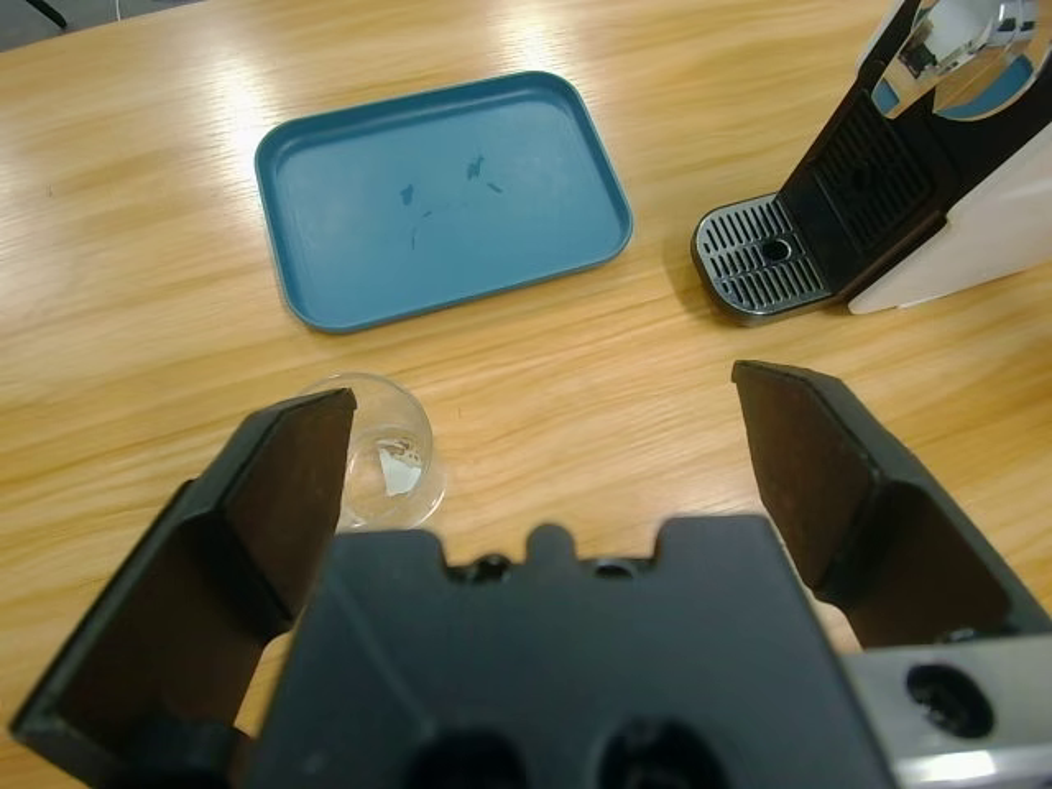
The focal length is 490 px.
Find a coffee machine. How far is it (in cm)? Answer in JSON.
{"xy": [918, 198], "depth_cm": 24.4}
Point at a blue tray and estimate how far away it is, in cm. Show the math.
Position in the image: (418, 204)
Opposite edges: (271, 238), (606, 154)
Size in pixels = √((606 - 271)² + (238 - 154)²) = 345 px
Real size ≈ 24.1 cm
Distance = focal length × real size / size in pixels = 490 × 24.1 / 345 = 34.2 cm
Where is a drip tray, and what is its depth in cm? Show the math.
Position in the image: (753, 262)
Opposite edges: (723, 207), (782, 313)
Size in pixels = √((782 - 723)² + (313 - 207)²) = 121 px
Real size ≈ 8.4 cm
Distance = focal length × real size / size in pixels = 490 × 8.4 / 121 = 34.0 cm
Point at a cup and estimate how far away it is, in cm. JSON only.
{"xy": [396, 477], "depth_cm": 29.0}
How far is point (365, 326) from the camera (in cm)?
31.2
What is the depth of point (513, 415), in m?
0.308
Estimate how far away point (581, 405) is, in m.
0.313
